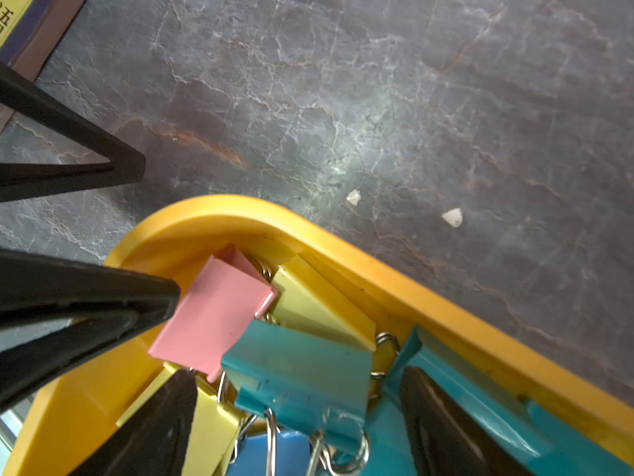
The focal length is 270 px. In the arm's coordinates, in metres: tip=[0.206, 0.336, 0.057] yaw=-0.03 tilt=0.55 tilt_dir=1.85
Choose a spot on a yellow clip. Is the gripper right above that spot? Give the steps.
Yellow clip: pixel (313, 309)
Where the gripper would land: (312, 343)
Gap right in the picture: about 0.004 m
Gap up in the picture: about 0.022 m
Picture right, in the arm's axes = (cos(yaw), sin(yaw)) = (cos(-0.03), sin(-0.03)) = (1.000, -0.030)
Picture up, in the arm's axes = (-sin(yaw), cos(yaw)) = (0.030, 1.000)
Move = gap right * picture right + gap up * picture up = 0.004 * (1.000, -0.030) + 0.022 * (0.030, 1.000) = (0.005, 0.022) m
Target = tip + move = (0.206, 0.336) + (0.005, 0.022) = (0.211, 0.358) m
Length of the move = sqrt(0.005^2 + 0.022^2) = 0.023 m
Lined up (within 0.02 m)? 0.023 >= 0.02, so no
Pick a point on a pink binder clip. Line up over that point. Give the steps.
Pink binder clip: pixel (229, 296)
Where the gripper would land: (312, 343)
Gap right in the picture: about -0.029 m
Gap up in the picture: about 0.028 m
Picture right, in the arm's axes = (cos(yaw), sin(yaw)) = (cos(-0.03), sin(-0.03)) = (1.000, -0.030)
Picture up, in the arm's axes = (-sin(yaw), cos(yaw)) = (0.030, 1.000)
Move = gap right * picture right + gap up * picture up = -0.029 * (1.000, -0.030) + 0.028 * (0.030, 1.000) = (-0.028, 0.029) m
Target = tip + move = (0.206, 0.336) + (-0.028, 0.029) = (0.178, 0.365) m
Length of the move = sqrt((-0.028)^2 + 0.029^2) = 0.040 m
Lined up before the move (within 0.02 m)? 0.040 >= 0.02, so no
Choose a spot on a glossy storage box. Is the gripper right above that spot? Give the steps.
Glossy storage box: pixel (78, 407)
Where the gripper would land: (312, 343)
Gap right in the picture: about -0.079 m
Gap up in the picture: about -0.008 m
Picture right, in the arm's axes = (cos(yaw), sin(yaw)) = (cos(-0.03), sin(-0.03)) = (1.000, -0.030)
Picture up, in the arm's axes = (-sin(yaw), cos(yaw)) = (0.030, 1.000)
Move = gap right * picture right + gap up * picture up = -0.079 * (1.000, -0.030) + (-0.008) * (0.030, 1.000) = (-0.079, -0.006) m
Target = tip + move = (0.206, 0.336) + (-0.079, -0.006) = (0.127, 0.330) m
Length of the move = sqrt((-0.079)^2 + (-0.006)^2) = 0.079 m
Lined up (within 0.02 m)? 0.079 >= 0.02, so no
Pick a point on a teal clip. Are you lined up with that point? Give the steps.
Teal clip: pixel (549, 447)
Where the gripper would land: (312, 343)
Gap right in the picture: about 0.088 m
Gap up in the picture: about -0.019 m
Picture right, in the arm's axes = (cos(yaw), sin(yaw)) = (cos(-0.03), sin(-0.03)) = (1.000, -0.030)
Picture up, in the arm's axes = (-sin(yaw), cos(yaw)) = (0.030, 1.000)
Move = gap right * picture right + gap up * picture up = 0.088 * (1.000, -0.030) + (-0.019) * (0.030, 1.000) = (0.087, -0.022) m
Target = tip + move = (0.206, 0.336) + (0.087, -0.022) = (0.293, 0.314) m
Length of the move = sqrt(0.087^2 + (-0.022)^2) = 0.090 m
Lined up (within 0.02 m)? 0.090 >= 0.02, so no
